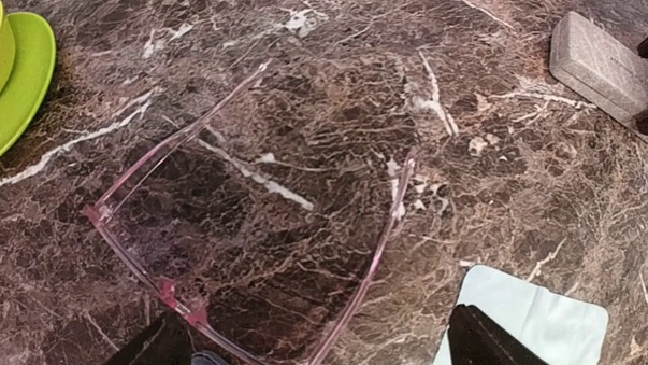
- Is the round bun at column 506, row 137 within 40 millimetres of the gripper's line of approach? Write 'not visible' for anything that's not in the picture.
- not visible
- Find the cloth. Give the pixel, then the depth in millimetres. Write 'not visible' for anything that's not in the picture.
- column 526, row 322, 193 millimetres
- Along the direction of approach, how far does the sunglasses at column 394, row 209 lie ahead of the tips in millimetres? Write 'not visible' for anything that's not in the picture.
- 121 millimetres
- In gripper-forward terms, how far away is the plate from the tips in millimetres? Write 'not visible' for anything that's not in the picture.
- 164 millimetres
